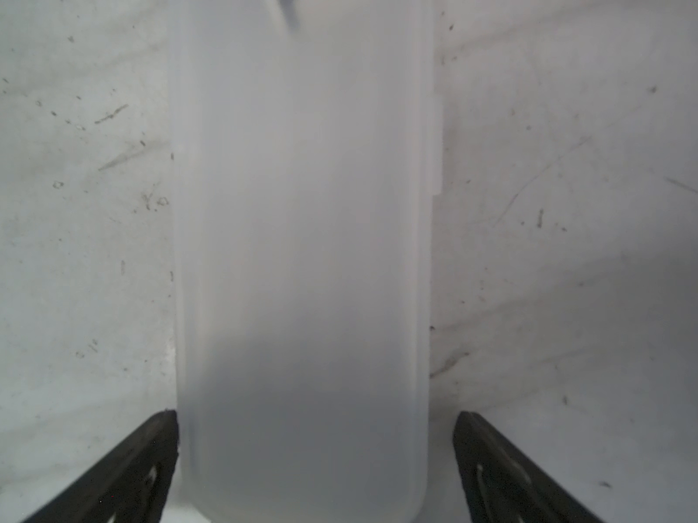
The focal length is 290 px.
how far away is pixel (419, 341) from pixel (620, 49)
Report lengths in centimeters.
About 10.4 cm apart.
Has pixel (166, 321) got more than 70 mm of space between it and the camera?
Yes.
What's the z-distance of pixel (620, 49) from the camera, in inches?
3.9 in from the camera.
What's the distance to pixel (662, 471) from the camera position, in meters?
The depth is 0.104 m.
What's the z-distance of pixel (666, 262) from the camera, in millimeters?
It's roughly 102 mm from the lens.
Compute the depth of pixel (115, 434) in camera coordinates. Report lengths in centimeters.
Around 9.9 cm.
